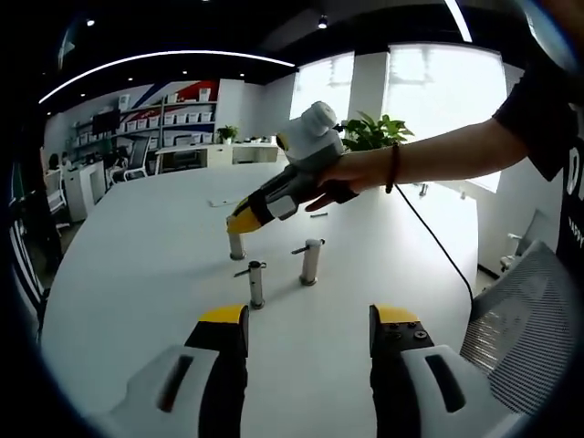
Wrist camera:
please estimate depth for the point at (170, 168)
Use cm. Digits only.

348.7

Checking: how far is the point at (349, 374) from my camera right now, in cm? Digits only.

14.2

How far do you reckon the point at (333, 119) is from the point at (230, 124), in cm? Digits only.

555.9

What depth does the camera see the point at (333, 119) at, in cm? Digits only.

19.8

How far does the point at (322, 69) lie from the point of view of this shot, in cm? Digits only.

304.2

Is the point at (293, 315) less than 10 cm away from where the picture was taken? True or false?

false

